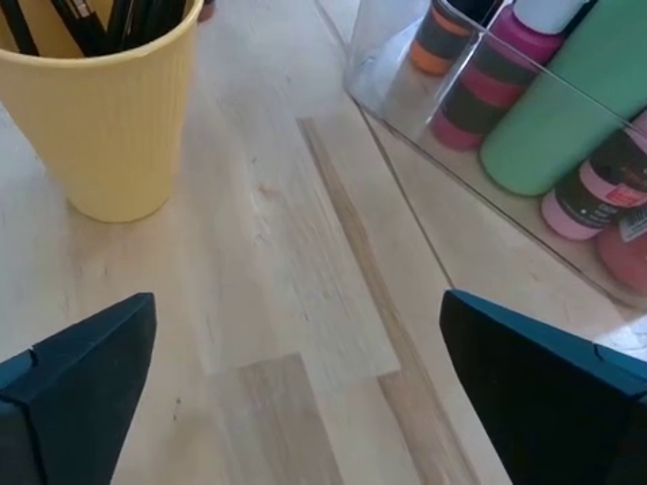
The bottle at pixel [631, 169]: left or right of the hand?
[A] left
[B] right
B
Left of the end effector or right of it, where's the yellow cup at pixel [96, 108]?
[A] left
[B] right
A
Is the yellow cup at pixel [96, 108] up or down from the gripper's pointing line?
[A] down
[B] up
B
